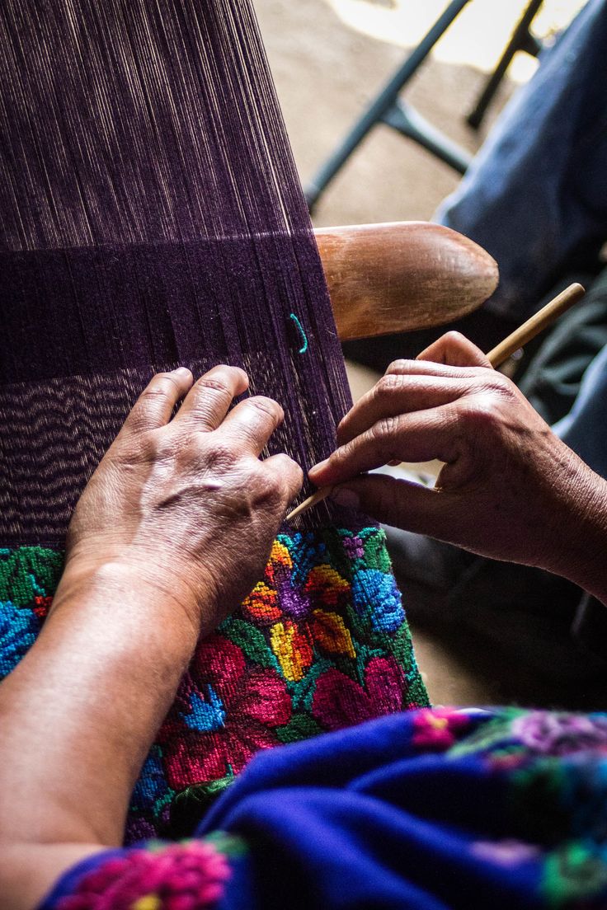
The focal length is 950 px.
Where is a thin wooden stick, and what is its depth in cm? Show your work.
Position in the image: (492, 357)
Opposite edges: (284, 521), (582, 288)
Size in pixels = sqrt((582 - 284)^2 + (521 - 288)^2) = 378 px
Real size ≈ 16.0 cm
Depth = focal length * real size / size in pixels = 950 * 16.0 / 378 = 40.2 cm
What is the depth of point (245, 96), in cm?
46.8
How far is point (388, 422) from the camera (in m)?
0.386
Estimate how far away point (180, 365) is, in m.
0.415
